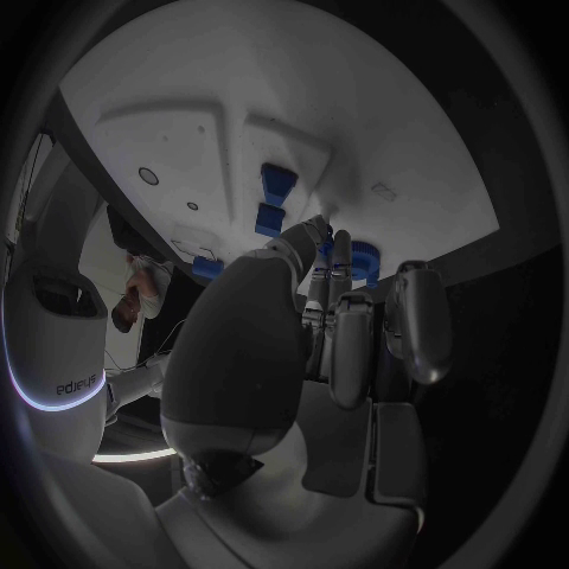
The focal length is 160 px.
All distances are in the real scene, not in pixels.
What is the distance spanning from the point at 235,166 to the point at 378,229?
12.8 centimetres

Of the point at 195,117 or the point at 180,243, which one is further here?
the point at 180,243

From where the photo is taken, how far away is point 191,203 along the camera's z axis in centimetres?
13.4

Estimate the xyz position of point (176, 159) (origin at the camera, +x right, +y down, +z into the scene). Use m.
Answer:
(-0.081, -0.073, 0.088)

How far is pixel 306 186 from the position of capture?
10.1cm

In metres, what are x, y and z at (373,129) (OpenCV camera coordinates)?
(0.047, -0.066, 0.063)

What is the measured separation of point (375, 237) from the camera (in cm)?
14.1

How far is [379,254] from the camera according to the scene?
0.531 ft

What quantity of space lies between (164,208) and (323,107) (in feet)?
0.592

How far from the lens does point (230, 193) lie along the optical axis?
0.127m

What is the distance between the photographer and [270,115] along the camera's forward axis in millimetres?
69

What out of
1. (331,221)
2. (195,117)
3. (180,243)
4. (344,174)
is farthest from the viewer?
(180,243)

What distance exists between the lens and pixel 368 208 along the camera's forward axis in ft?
0.372

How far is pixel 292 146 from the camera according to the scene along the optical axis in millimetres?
76

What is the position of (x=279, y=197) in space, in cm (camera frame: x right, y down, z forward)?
(-0.4, -4.2, 9.0)

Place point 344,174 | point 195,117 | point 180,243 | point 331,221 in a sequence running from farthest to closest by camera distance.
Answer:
1. point 180,243
2. point 331,221
3. point 344,174
4. point 195,117

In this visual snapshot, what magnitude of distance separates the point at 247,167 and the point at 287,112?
39mm

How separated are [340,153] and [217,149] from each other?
0.076 metres

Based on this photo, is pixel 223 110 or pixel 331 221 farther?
pixel 331 221

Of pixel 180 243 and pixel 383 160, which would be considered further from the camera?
pixel 180 243

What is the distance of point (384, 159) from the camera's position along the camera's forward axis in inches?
2.98

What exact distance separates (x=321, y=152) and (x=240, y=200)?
0.086 metres

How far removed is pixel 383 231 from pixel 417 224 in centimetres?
3.3
